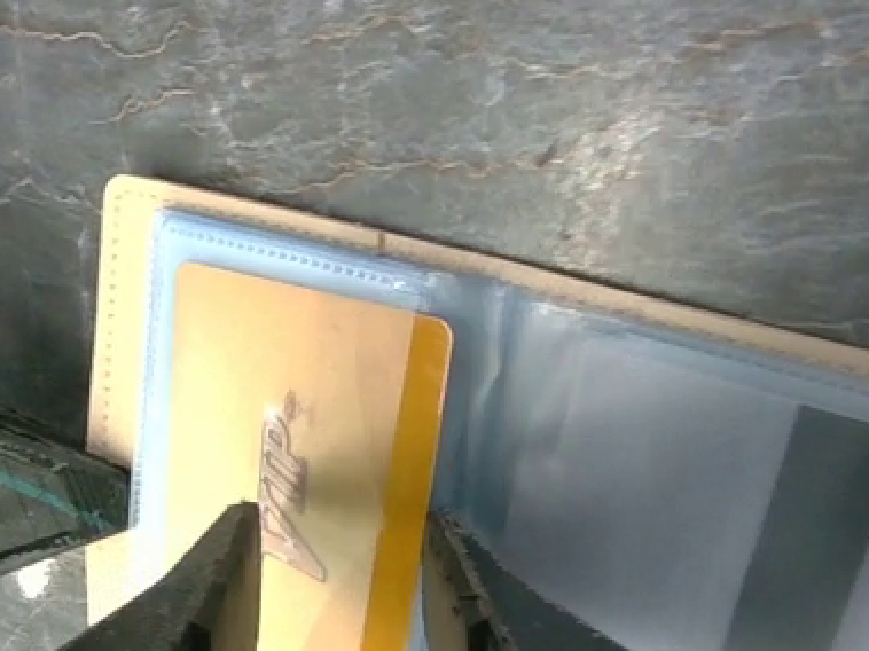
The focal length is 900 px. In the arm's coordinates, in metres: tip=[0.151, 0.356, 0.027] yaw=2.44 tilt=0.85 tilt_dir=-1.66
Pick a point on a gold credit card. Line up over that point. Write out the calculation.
Gold credit card: pixel (306, 390)
Going straight down, the gripper lands at: (358, 518)
Offset right in the image ≈ -0.010 m
Offset up in the image ≈ 0.021 m
Image right, in the arm's axes = (cos(yaw), sin(yaw)) = (cos(2.44), sin(2.44)) = (-0.764, 0.645)
Image up, in the arm's axes = (-sin(yaw), cos(yaw)) = (-0.645, -0.764)
Move = offset right × image right + offset up × image up = -0.010 × (-0.764, 0.645) + 0.021 × (-0.645, -0.764) = (-0.006, -0.022) m
Target = tip + move = (0.151, 0.356) + (-0.006, -0.022) = (0.145, 0.334) m
Distance to move = √((-0.006)² + (-0.022)²) = 0.023 m
Lined up to begin with (within 0.02 m)? 0.023 ≥ 0.02, so no
